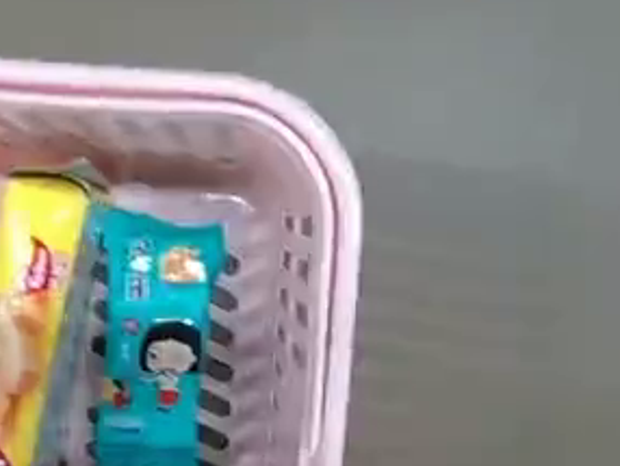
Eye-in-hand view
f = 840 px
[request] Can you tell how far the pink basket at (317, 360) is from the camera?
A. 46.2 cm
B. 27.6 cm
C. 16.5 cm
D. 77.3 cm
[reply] B
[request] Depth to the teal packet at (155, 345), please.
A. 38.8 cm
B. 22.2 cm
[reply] A
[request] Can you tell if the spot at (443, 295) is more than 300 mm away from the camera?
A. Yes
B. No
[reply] A
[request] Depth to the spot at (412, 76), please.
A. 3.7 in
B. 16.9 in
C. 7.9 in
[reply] B
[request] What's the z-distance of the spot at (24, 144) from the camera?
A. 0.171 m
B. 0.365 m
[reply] B
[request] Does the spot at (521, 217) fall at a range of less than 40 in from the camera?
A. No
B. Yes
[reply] B
